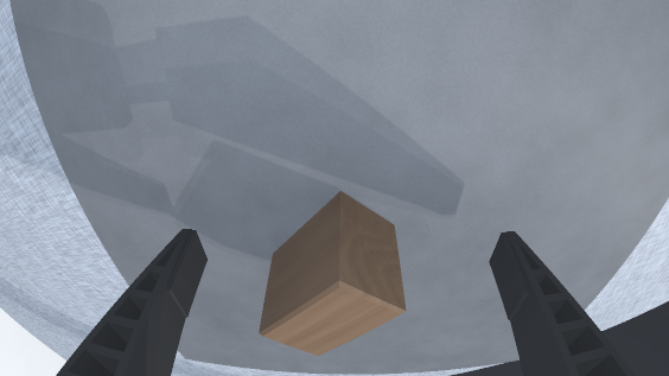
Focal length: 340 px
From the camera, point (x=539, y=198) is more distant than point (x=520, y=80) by 0.03 meters.
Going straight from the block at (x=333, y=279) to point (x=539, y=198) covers 0.09 meters.
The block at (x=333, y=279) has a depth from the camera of 0.09 meters.
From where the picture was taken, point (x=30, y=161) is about 0.12 meters away.
